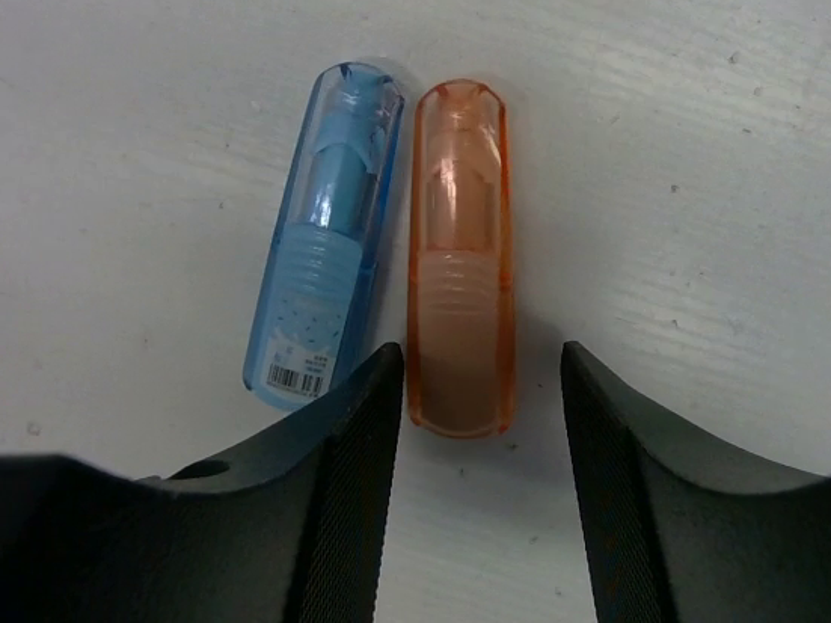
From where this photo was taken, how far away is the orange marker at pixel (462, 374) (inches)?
5.5 in

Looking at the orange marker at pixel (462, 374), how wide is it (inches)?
0.9 in

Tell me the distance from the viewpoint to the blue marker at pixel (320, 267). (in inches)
5.6 in

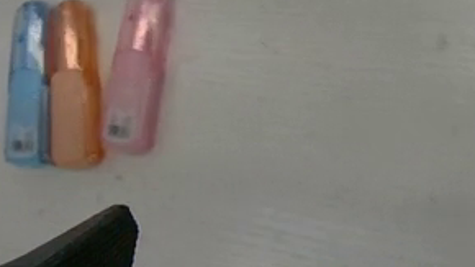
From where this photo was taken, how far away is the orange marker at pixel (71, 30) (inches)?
12.5 in

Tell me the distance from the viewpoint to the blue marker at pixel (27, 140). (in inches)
12.6 in

